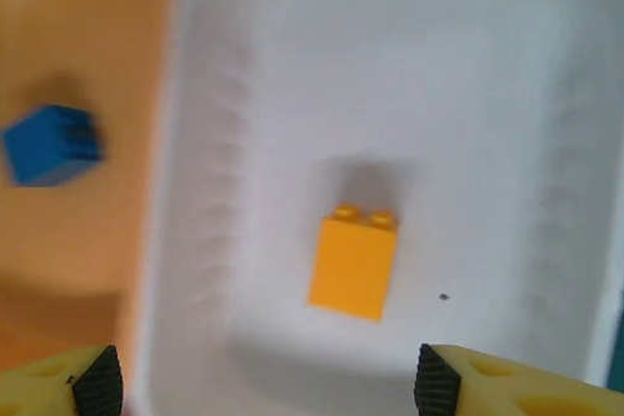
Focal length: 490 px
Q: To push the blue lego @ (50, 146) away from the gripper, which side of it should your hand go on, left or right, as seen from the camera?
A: right
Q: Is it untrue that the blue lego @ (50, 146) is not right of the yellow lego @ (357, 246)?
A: no
